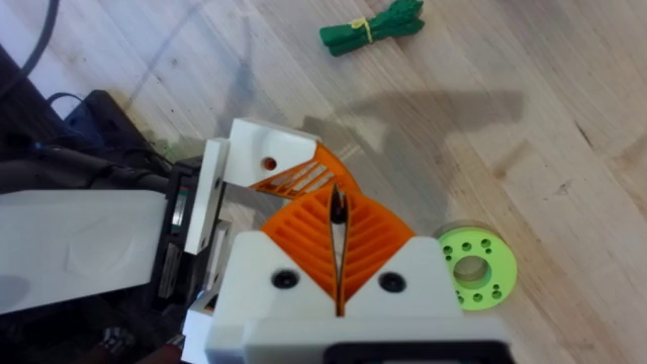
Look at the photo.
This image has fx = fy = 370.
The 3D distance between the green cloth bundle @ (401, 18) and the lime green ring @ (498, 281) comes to 27cm.
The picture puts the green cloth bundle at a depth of 33cm.
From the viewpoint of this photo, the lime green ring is 37cm away.
